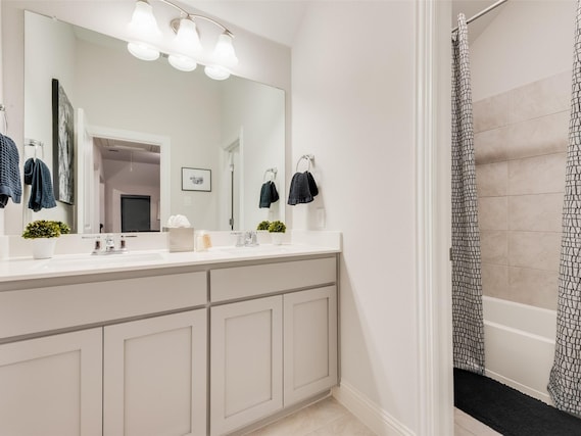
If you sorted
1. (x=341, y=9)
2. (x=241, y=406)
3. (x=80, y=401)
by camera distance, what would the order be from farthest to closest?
1. (x=341, y=9)
2. (x=241, y=406)
3. (x=80, y=401)

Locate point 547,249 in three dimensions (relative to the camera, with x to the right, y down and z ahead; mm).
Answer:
(1721, 212, 1784)

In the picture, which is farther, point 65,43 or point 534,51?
point 534,51

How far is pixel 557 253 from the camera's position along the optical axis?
174 cm

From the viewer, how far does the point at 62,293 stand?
3.07ft

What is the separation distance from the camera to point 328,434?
4.28 feet

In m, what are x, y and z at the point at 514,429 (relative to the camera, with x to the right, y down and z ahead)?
(1.05, 0.99, 1.25)

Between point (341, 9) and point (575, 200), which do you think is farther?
point (341, 9)

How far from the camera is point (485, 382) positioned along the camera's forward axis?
1.64m

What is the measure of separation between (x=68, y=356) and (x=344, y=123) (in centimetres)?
159

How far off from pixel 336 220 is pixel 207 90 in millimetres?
1190

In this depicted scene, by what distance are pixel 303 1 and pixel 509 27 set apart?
1511mm

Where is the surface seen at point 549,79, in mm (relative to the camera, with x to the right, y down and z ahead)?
(1722, -920, 1772)

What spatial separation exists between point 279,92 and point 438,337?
184cm

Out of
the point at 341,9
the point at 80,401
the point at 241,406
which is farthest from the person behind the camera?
the point at 341,9

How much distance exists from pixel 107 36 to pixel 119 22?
0.10 metres

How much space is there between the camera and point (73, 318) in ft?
3.11

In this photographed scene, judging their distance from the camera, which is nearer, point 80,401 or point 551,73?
point 80,401

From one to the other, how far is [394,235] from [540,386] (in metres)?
1.25

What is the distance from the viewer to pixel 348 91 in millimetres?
1510

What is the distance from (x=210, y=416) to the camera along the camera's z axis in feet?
3.89

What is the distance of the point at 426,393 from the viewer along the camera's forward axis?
1.09 m

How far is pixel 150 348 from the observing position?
1.08 meters
